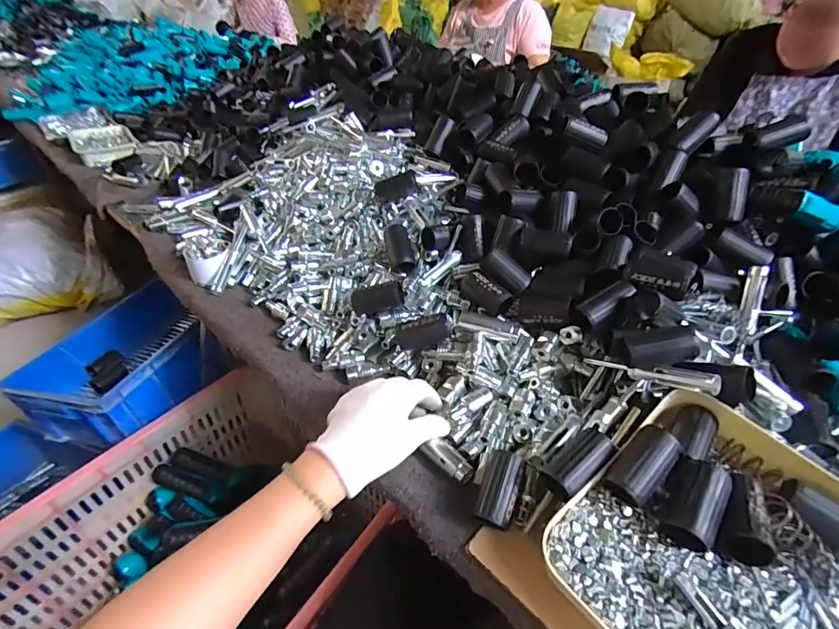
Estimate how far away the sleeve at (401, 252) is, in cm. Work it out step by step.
Edge pixels: (392, 224), (407, 274)
Actual span ≈ 7.3 cm
Apparent span = √((407 − 392)² + (274 − 224)²) = 52 px
Focal length ≈ 420 px
Depth = focal length × actual span ÷ apparent span = 420 × 7.3 ÷ 52 = 59.0 cm
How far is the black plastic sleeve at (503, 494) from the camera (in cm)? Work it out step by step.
Edge pixels: (510, 451), (490, 525)
Actual span ≈ 6.9 cm
Apparent span = √((510 − 490)² + (525 − 451)²) = 77 px
Depth = focal length × actual span ÷ apparent span = 420 × 6.9 ÷ 77 = 37.6 cm
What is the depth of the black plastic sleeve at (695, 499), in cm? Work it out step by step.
Edge pixels: (707, 461), (679, 546)
Actual span ≈ 7.0 cm
Apparent span = √((707 − 679)² + (546 − 461)²) = 89 px
Depth = focal length × actual span ÷ apparent span = 420 × 7.0 ÷ 89 = 33.0 cm
